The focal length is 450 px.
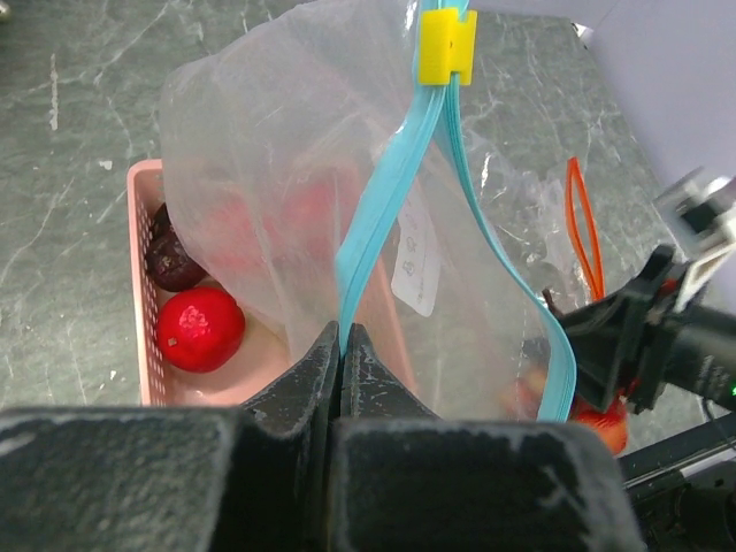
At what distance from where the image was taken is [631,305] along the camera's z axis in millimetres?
268

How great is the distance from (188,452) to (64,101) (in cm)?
58.4

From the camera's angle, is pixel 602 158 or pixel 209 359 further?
pixel 602 158

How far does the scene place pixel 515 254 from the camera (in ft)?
1.880

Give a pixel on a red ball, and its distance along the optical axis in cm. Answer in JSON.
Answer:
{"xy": [200, 329], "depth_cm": 36.4}

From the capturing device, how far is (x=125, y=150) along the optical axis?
0.479 meters

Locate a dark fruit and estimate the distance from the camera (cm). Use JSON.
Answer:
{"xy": [173, 255], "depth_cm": 38.0}

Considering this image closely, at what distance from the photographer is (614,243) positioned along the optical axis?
633 mm

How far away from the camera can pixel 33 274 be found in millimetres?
408

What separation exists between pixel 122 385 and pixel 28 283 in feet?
0.423

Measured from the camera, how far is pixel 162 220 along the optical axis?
1.338 feet

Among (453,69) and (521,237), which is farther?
(521,237)

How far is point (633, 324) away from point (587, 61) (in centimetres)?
69.7

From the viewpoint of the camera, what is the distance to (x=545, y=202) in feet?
2.049

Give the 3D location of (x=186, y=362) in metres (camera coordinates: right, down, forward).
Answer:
(-0.148, 0.069, 0.370)

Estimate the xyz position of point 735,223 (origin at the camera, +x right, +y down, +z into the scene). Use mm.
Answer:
(199, -30, 240)

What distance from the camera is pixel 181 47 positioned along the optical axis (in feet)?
1.810
